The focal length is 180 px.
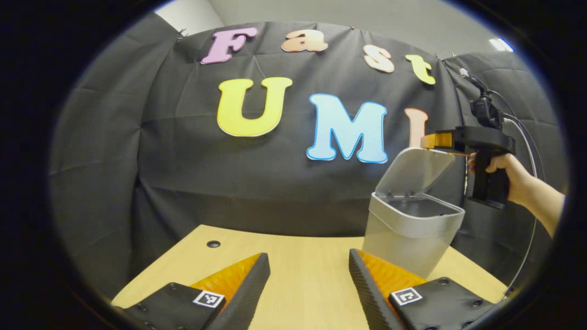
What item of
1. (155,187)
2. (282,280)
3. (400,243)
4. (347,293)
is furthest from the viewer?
(155,187)

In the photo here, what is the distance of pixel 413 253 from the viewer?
272 mm

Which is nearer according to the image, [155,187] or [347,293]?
[347,293]

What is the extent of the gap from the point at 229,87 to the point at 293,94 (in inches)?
12.17

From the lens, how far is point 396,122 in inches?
31.45

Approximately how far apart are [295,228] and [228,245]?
1.102 feet

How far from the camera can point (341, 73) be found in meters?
0.76

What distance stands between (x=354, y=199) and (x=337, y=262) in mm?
362

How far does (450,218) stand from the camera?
0.26m

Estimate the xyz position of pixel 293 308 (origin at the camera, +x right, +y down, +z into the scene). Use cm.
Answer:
(-0.9, 42.3, 30.6)

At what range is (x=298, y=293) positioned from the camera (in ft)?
1.22

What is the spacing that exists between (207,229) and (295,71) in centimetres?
98.8

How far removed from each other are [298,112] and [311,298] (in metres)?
0.81

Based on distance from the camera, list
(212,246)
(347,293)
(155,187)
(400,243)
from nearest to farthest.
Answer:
(400,243) < (347,293) < (212,246) < (155,187)

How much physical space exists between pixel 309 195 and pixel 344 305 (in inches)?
21.62

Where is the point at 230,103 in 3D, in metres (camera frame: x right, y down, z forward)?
(-0.293, -0.331, 0.730)

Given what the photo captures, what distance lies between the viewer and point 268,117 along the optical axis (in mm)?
753

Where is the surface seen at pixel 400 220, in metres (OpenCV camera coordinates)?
(0.224, 0.129, 0.299)

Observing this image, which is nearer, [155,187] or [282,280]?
[282,280]

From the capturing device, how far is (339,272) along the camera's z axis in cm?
47.5

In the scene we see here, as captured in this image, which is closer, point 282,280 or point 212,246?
point 282,280

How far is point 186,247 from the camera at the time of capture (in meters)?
0.55

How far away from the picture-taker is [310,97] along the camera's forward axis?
2.482ft
